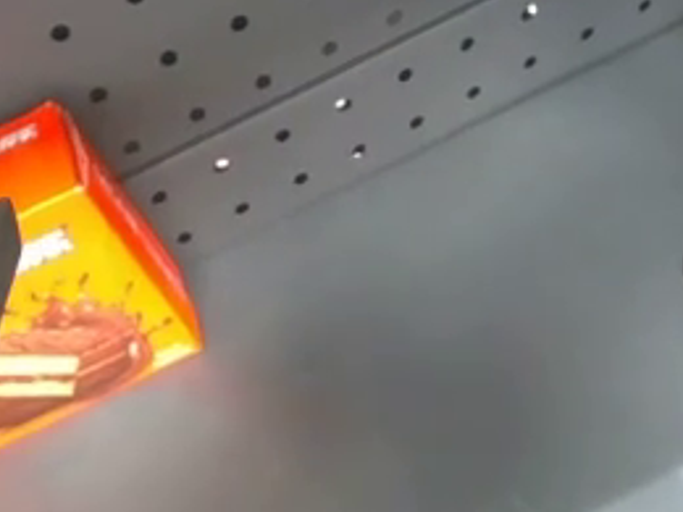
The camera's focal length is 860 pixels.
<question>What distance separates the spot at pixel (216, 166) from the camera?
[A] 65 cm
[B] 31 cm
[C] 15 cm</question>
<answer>[B] 31 cm</answer>
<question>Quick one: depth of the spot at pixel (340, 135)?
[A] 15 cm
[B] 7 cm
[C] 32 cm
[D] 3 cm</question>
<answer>[C] 32 cm</answer>
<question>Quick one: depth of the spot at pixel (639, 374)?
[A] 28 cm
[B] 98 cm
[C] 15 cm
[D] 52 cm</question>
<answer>[A] 28 cm</answer>
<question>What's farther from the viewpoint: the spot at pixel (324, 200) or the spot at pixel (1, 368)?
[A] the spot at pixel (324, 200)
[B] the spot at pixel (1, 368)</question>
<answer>[A] the spot at pixel (324, 200)</answer>
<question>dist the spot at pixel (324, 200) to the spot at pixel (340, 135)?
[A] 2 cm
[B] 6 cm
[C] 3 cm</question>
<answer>[C] 3 cm</answer>
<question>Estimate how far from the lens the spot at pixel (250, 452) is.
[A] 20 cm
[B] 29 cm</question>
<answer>[B] 29 cm</answer>
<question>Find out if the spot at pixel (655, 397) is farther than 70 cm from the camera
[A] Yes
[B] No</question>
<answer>[B] No</answer>
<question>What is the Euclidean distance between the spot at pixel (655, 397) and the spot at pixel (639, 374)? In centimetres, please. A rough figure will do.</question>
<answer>1 cm</answer>
